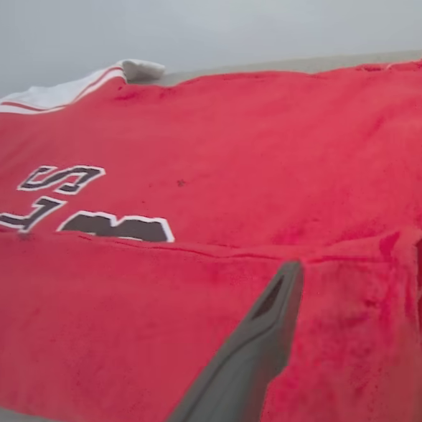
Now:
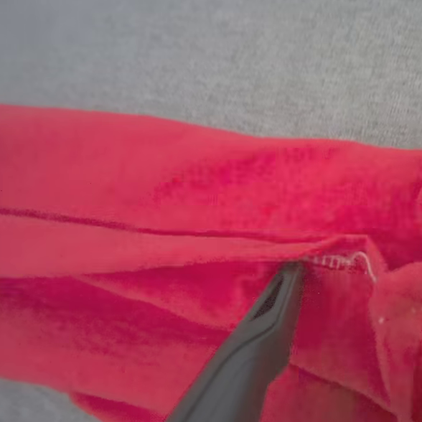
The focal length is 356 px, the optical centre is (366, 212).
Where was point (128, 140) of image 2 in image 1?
[118, 329]
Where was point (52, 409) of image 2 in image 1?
out of view
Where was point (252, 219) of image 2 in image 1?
hidden
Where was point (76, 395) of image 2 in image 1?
out of view
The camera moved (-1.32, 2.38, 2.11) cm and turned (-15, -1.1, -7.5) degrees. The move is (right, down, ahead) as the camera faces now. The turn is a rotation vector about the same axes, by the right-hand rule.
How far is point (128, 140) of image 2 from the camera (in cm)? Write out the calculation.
Match in image 1: (118, 329)
Lens distortion: too large to triangulate
Estimated depth ≈ 13.8 cm
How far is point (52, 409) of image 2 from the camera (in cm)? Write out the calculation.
Match in image 1: out of view, so can't triangulate
Estimated depth ≈ 12.5 cm
